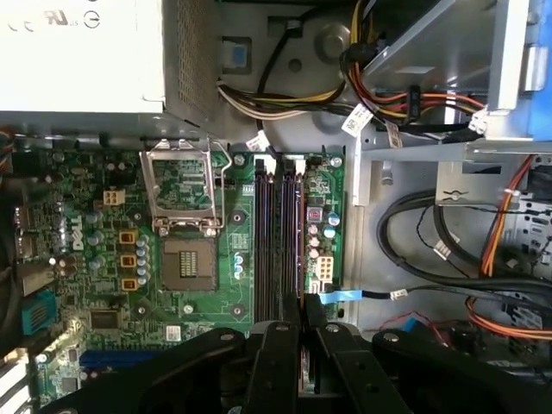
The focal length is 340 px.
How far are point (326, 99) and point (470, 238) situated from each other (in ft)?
0.546

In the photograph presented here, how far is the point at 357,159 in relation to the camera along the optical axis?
10.35 inches

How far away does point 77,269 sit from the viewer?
262 mm

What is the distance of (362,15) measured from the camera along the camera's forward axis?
212 millimetres

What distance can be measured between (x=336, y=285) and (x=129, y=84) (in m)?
0.208

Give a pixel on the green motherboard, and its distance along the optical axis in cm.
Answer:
(208,302), 27.0 cm

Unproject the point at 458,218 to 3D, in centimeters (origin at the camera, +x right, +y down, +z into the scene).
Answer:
(14.9, 0.6, 27.8)

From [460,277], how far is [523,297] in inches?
1.79

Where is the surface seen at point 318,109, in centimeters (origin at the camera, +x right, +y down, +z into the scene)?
(3.1, -7.4, 24.8)

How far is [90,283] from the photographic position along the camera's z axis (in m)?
0.264

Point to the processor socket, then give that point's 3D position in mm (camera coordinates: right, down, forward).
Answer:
[185, 268], at (-70, 45, 264)

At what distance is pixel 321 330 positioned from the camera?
0.120 m

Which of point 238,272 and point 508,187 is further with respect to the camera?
point 238,272

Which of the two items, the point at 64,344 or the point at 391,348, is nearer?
the point at 391,348

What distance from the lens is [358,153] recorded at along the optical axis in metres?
0.262

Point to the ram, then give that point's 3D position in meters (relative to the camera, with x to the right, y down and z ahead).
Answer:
(301,250), at (0.019, 0.030, 0.264)

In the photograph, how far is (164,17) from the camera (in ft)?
0.349

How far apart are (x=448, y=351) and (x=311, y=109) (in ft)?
0.629

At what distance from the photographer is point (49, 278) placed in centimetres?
26.0

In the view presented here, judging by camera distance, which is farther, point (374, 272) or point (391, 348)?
point (374, 272)
